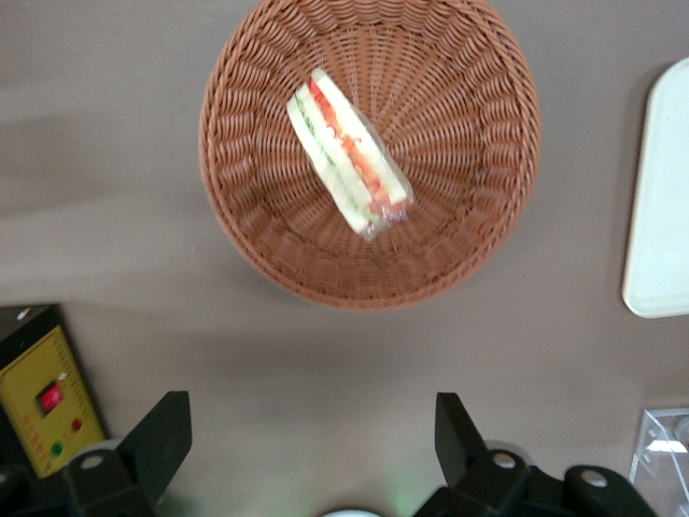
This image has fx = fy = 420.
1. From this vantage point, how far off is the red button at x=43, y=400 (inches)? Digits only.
17.1
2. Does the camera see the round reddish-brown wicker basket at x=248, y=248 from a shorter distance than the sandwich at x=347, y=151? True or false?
false
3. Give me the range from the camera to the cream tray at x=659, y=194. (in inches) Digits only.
16.7
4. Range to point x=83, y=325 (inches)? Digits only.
19.2
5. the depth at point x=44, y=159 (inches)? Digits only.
16.4
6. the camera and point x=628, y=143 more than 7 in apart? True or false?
true
